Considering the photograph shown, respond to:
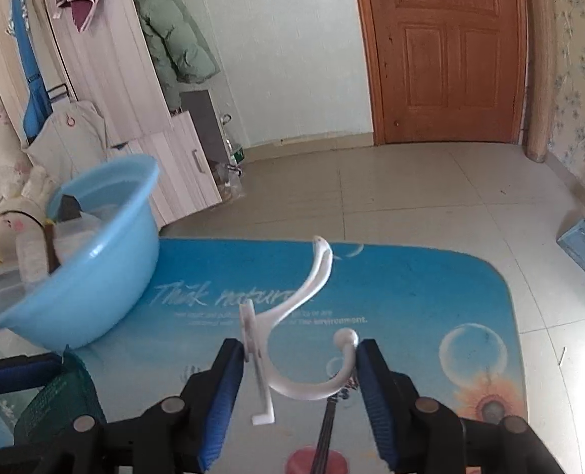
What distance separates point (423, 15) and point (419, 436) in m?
1.565

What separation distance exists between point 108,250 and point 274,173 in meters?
1.349

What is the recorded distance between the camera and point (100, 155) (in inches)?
32.98

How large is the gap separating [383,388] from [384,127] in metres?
1.582

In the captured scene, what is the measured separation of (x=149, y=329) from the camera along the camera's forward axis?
0.763 feet

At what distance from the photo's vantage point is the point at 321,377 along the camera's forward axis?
0.177m

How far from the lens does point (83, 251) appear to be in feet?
0.537

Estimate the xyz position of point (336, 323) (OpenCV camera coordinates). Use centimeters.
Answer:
(3.1, 6.0, 20.8)

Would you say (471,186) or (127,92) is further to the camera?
(471,186)

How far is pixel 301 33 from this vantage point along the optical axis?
119.8 cm

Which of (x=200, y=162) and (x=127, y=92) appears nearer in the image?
(x=127, y=92)

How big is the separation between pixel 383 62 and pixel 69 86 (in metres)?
1.283

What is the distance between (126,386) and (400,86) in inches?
60.99

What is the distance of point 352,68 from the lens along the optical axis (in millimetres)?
1294

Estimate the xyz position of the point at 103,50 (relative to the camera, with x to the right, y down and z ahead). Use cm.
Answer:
(-53.4, -54.5, 64.1)

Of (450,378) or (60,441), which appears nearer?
(60,441)

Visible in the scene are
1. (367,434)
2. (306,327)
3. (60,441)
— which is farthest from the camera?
(306,327)

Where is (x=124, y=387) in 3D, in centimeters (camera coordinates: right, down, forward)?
(-13.1, 11.2, 19.2)

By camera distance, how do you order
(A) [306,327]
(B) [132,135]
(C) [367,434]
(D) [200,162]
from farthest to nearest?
(D) [200,162] > (B) [132,135] > (A) [306,327] > (C) [367,434]

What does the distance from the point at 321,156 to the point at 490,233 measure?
2.960 feet

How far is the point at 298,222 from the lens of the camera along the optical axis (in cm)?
117.1

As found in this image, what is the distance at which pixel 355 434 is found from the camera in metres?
0.145

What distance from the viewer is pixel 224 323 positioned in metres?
0.225
